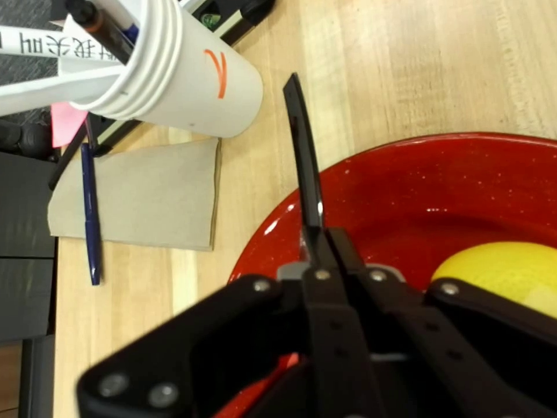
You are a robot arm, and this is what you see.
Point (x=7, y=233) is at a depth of 82.7 in.
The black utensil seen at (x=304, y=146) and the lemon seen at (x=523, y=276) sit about 3.8 in from each other.
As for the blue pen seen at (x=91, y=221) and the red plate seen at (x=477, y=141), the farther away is the blue pen.
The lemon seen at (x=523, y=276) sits 6.6 in from the camera.
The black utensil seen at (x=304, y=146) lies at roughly 6.8 in from the camera.
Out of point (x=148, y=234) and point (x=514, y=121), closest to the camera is point (x=514, y=121).
